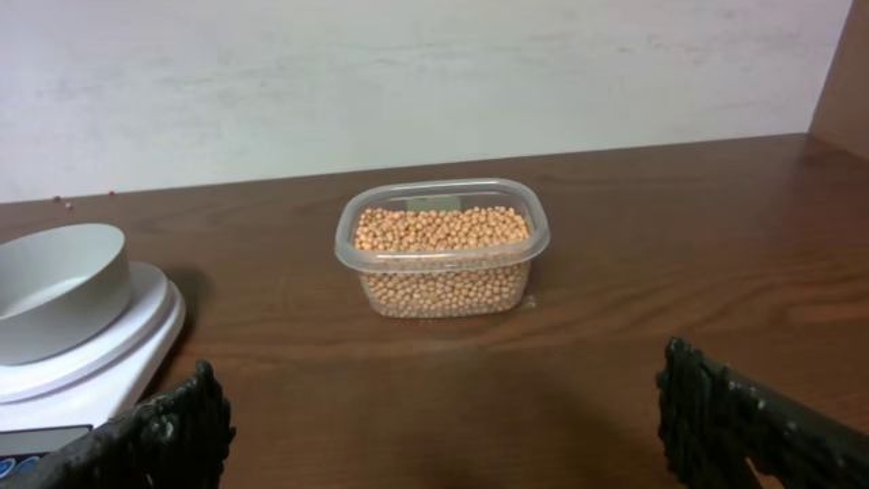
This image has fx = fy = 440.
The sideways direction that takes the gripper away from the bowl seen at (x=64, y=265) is right.
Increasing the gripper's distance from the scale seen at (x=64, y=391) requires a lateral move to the right.
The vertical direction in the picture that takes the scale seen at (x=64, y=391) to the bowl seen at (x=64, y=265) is up.
